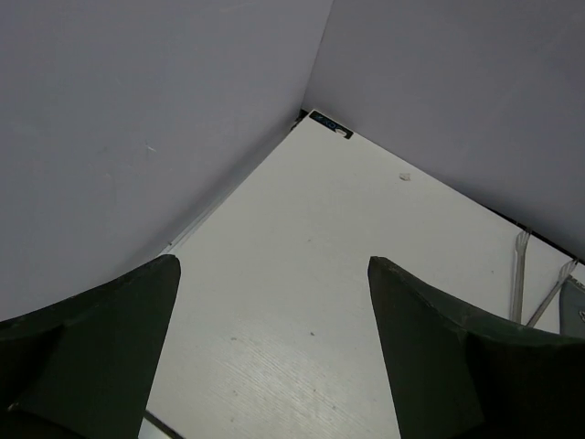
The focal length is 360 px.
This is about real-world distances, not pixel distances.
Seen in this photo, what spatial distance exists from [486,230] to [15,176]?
32.12 inches

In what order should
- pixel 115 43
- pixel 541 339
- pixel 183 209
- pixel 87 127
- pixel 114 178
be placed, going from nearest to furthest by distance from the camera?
pixel 541 339
pixel 115 43
pixel 87 127
pixel 114 178
pixel 183 209

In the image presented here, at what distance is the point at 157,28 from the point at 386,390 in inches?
21.45

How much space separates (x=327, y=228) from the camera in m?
0.68

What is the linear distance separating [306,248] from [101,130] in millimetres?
387

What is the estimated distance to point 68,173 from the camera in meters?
0.34

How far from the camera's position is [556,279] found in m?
0.74

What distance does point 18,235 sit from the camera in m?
0.33

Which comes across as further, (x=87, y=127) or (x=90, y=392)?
(x=87, y=127)

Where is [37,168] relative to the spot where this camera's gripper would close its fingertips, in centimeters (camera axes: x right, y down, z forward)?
(-21.1, -6.4, 16.1)

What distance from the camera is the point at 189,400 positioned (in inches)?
18.19

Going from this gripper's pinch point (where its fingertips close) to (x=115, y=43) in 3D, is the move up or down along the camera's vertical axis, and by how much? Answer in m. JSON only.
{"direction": "up", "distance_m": 0.173}

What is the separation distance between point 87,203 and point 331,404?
1.338 feet

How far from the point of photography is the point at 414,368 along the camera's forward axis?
0.10 metres

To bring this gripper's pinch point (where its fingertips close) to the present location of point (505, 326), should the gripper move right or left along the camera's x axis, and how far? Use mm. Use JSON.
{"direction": "right", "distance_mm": 53}

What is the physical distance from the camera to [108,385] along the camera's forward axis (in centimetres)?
9.3

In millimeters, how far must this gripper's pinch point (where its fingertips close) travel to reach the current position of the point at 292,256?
475

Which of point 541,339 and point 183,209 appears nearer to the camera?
point 541,339

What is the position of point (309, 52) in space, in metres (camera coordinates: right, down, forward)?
(0.049, -0.348, 0.731)

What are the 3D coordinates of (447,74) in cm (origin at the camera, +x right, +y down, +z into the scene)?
(31.3, -28.7, 68.9)

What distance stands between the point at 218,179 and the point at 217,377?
345mm

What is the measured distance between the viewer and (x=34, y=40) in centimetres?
25.0

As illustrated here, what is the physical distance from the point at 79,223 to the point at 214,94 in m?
0.24

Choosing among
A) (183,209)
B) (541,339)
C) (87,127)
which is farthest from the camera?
(183,209)

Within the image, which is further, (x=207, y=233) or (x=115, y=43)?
(x=207, y=233)

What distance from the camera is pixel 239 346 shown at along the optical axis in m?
0.52

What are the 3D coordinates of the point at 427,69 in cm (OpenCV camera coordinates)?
(27.8, -30.1, 70.0)
